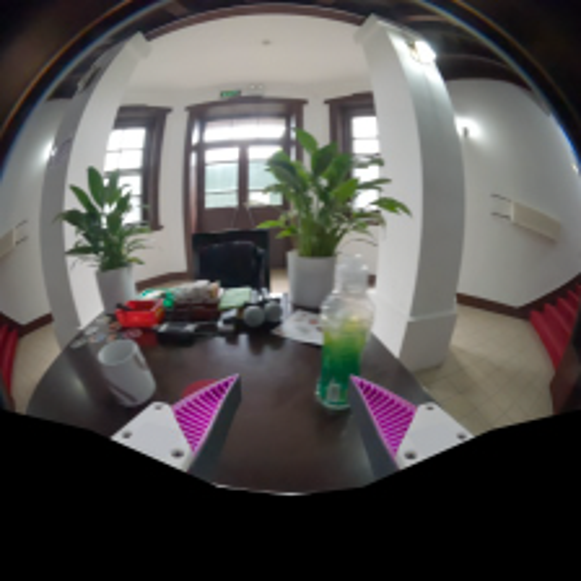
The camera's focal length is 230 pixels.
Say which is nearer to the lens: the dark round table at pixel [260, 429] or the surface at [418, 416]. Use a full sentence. Of the dark round table at pixel [260, 429] and the surface at [418, 416], nearest the camera position is the surface at [418, 416].
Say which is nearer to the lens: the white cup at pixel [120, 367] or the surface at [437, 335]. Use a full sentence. Of the white cup at pixel [120, 367] and the surface at [437, 335], nearest the camera position is the white cup at pixel [120, 367].
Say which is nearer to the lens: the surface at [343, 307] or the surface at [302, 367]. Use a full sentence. Of the surface at [343, 307] and the surface at [302, 367], nearest the camera position is the surface at [343, 307].
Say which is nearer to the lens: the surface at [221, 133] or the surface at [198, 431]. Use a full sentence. Of the surface at [221, 133] and the surface at [198, 431], nearest the camera position is the surface at [198, 431].
